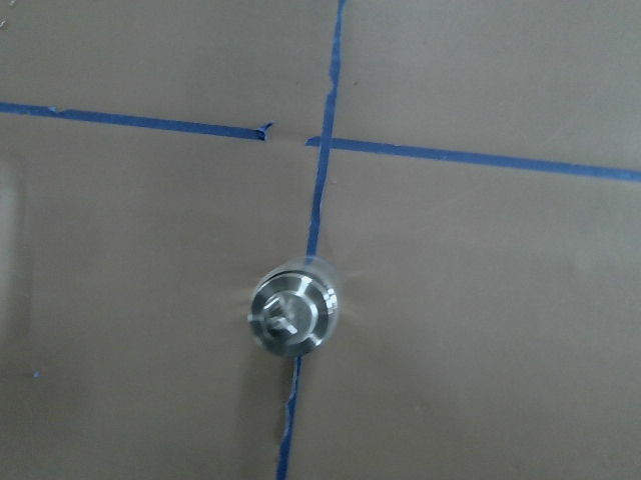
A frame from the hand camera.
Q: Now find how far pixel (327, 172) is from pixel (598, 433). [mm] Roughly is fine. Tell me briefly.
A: 363 mm or so.
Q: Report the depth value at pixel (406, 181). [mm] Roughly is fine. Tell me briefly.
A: 440 mm or so.
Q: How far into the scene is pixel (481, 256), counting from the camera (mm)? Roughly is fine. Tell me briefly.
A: About 440 mm from the camera.
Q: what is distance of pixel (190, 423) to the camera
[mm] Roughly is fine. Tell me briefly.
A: About 458 mm.
